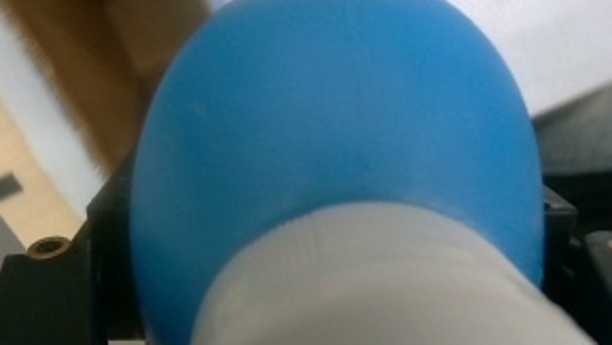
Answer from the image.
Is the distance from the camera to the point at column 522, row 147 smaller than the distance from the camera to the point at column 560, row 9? yes
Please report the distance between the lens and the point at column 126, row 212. 9.3 cm
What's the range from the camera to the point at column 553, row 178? 58.8 cm
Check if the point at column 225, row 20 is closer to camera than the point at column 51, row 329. no
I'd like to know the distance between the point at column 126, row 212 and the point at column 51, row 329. 3.2 cm
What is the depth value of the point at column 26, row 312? 6.7 cm
